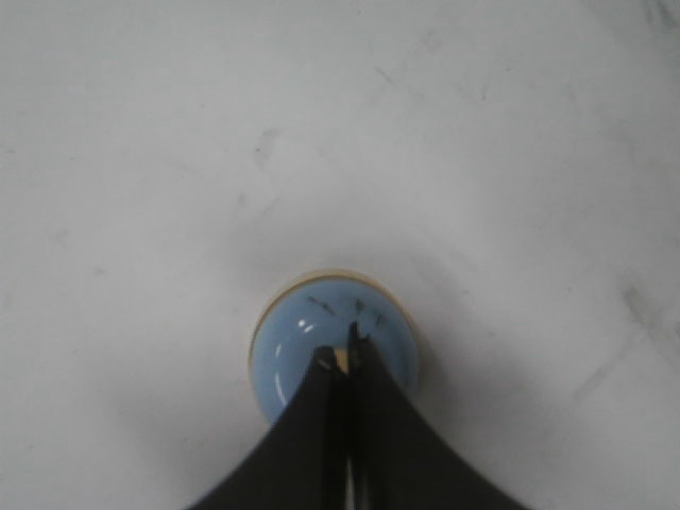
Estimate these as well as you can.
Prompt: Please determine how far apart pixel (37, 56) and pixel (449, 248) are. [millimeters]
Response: ~170 millimeters

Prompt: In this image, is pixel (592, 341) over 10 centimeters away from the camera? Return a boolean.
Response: true

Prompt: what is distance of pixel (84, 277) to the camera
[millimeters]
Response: ~195 millimeters

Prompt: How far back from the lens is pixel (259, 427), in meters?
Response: ~0.198 meters

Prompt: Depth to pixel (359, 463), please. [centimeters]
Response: ~9.3 centimeters

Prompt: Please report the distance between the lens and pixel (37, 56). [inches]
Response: ~7.7 inches

